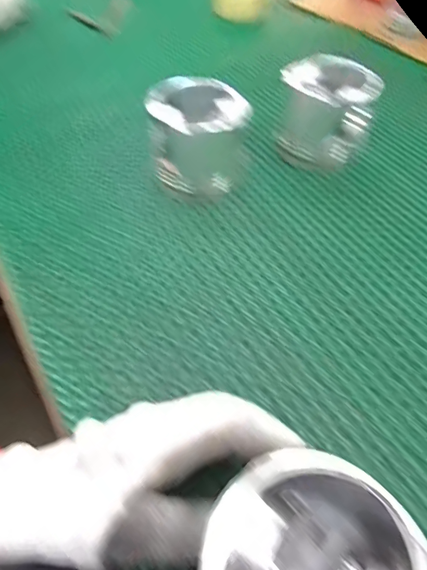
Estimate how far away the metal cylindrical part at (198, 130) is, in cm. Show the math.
Endpoints: (198, 77), (198, 200)
Real span ≈ 12.8 cm
Span in pixels = 200 - 77 = 123 px
Focal length ≈ 420 px
Depth = focal length · real span / span in pixels = 420 · 12.8 / 123 = 43.7 cm
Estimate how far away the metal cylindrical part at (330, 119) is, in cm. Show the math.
Endpoints: (329, 54), (329, 171)
Real span ≈ 13.5 cm
Span in pixels = 171 - 54 = 117 px
Depth = focal length · real span / span in pixels = 420 · 13.5 / 117 = 48.5 cm
